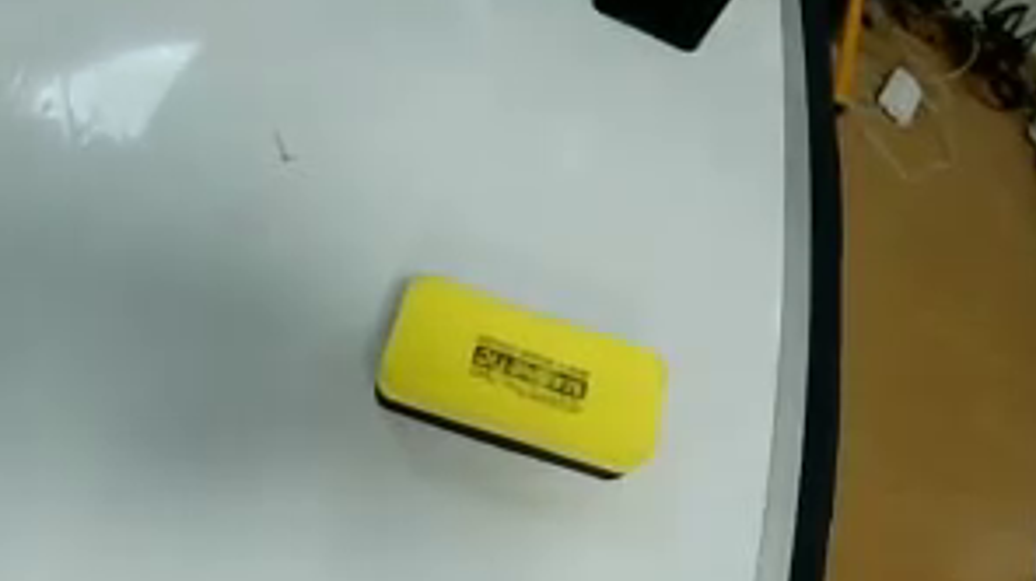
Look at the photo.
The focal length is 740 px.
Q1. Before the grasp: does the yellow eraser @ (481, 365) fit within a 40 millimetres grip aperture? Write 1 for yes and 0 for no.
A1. 0

